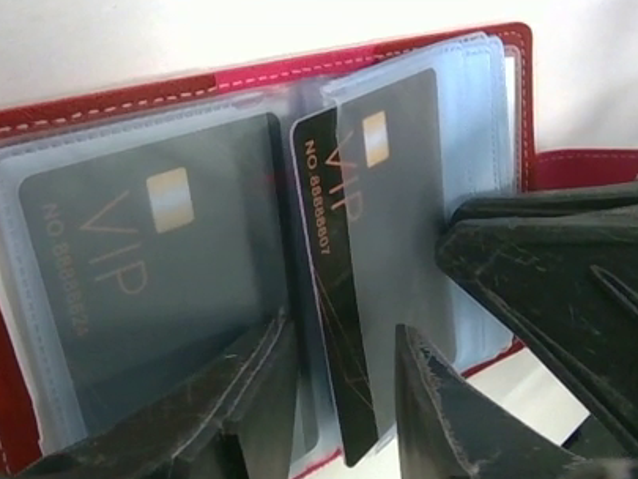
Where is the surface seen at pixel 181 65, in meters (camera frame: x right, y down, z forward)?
(-0.026, -0.033, 0.134)

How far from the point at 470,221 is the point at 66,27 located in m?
0.096

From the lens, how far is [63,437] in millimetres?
127

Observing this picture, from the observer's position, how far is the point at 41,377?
0.401 feet

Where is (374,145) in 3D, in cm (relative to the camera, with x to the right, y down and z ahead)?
(1.3, -2.1, 15.5)

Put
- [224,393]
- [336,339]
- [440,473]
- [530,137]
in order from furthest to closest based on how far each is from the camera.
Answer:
[530,137]
[336,339]
[224,393]
[440,473]

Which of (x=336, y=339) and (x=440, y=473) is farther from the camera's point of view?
(x=336, y=339)

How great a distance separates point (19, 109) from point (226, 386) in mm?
58

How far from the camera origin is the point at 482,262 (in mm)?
162

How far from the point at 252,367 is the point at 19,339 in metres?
0.042

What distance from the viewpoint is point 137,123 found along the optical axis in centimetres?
12.6

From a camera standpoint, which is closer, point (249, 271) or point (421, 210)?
point (249, 271)

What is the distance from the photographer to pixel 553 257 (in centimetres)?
15.3

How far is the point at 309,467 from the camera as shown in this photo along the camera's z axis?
17.5 cm

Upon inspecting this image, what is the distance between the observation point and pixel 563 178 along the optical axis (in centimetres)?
21.6

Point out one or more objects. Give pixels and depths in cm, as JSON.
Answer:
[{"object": "card", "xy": [325, 267], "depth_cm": 14.9}]

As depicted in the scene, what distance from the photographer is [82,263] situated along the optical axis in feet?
0.405

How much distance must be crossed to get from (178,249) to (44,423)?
1.55 inches
